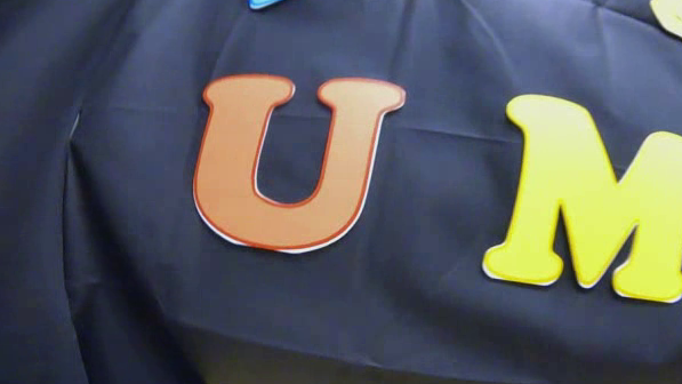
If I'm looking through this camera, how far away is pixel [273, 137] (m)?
Depth: 0.536 m.
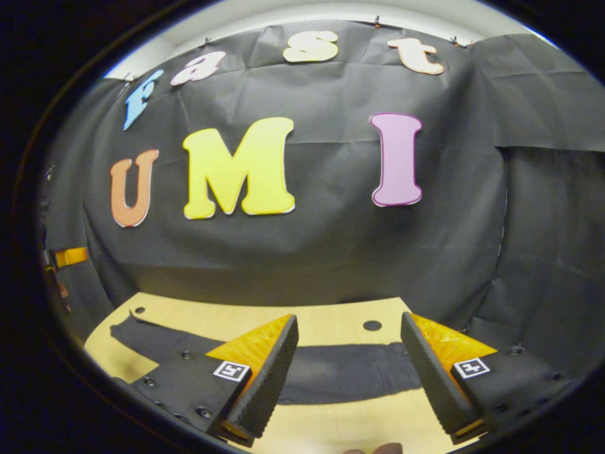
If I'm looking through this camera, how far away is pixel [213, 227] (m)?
Depth: 0.580 m.
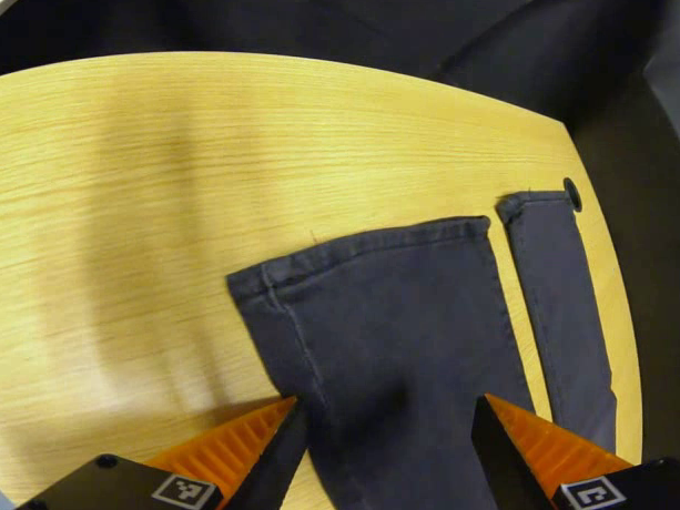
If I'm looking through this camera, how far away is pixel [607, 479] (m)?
Depth: 0.051 m.
